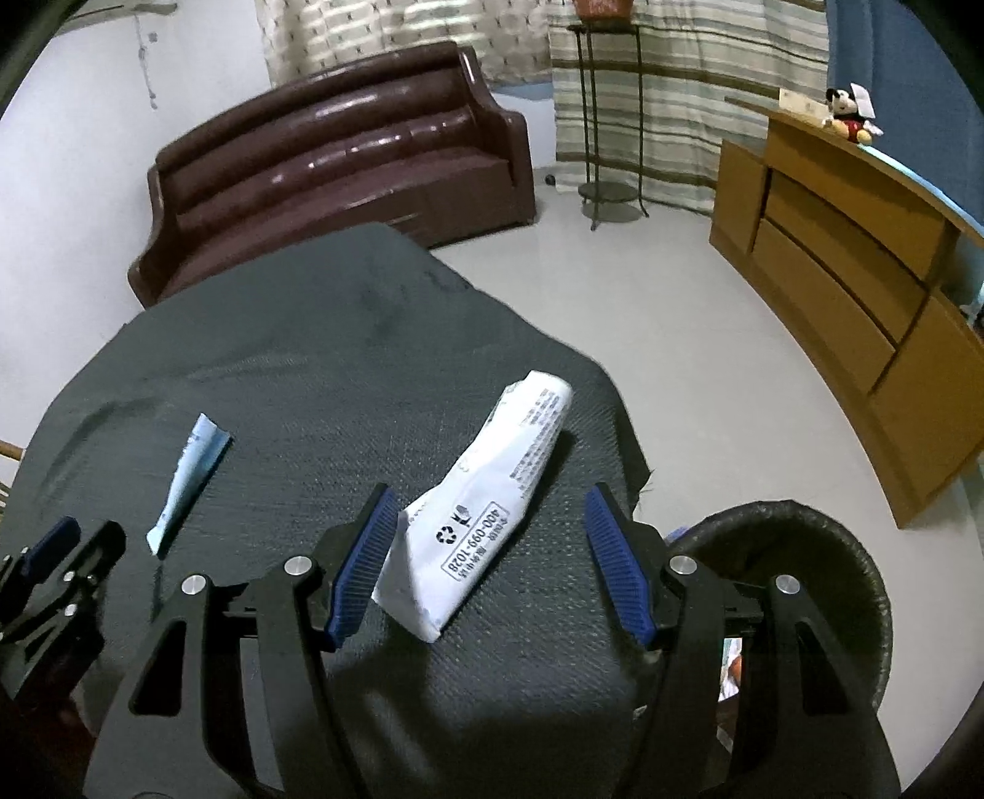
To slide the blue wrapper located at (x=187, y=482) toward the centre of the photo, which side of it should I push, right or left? left
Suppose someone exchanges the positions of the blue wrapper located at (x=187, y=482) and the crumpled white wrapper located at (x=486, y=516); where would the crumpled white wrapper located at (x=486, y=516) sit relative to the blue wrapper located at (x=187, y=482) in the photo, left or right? left
